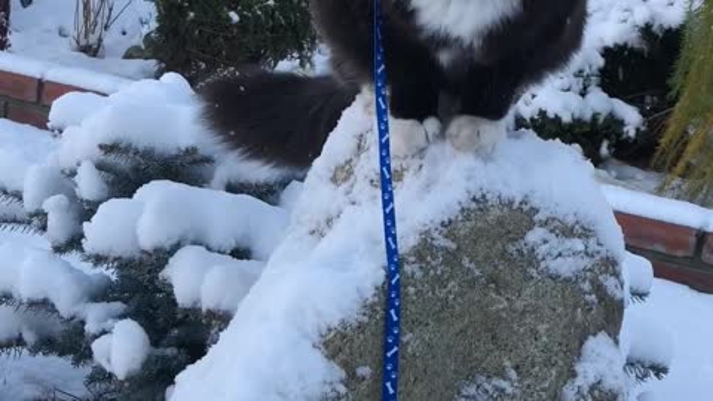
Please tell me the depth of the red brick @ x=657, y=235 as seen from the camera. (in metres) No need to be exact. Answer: approx. 4.0 m
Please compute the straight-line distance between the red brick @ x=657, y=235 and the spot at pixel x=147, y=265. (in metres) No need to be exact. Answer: approx. 1.6 m
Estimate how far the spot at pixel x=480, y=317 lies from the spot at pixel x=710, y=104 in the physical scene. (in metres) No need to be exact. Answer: approx. 1.8 m
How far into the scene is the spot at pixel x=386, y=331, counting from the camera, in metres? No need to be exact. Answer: approx. 2.5 m
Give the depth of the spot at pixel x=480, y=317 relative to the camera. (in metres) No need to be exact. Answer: approx. 2.5 m
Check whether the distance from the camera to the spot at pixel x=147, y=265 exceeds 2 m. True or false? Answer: true
